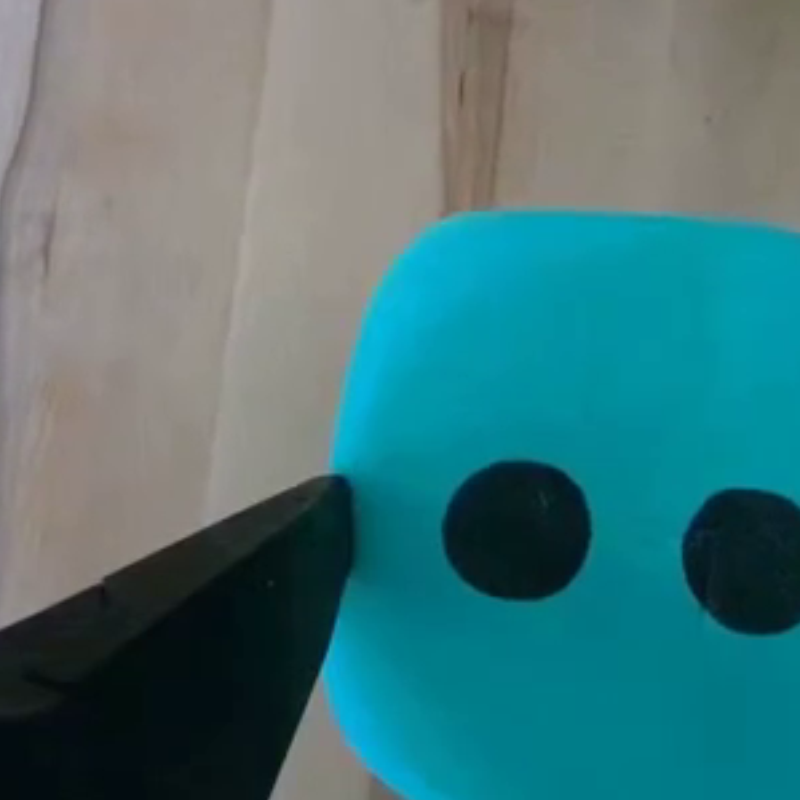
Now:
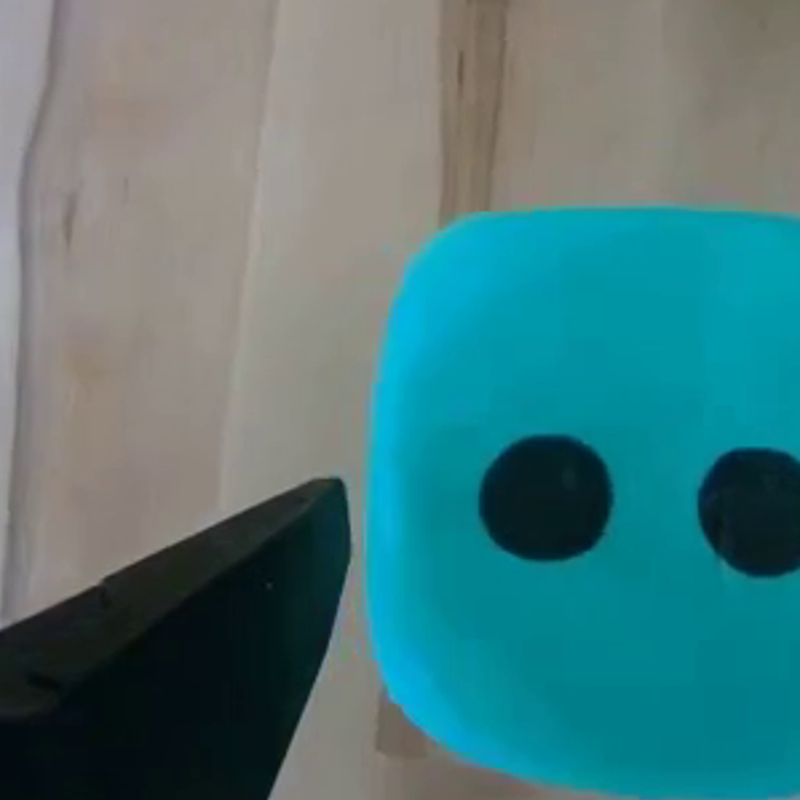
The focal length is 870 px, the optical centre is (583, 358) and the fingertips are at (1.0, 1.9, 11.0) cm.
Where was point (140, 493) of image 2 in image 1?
[116, 526]
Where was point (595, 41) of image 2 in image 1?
[600, 64]
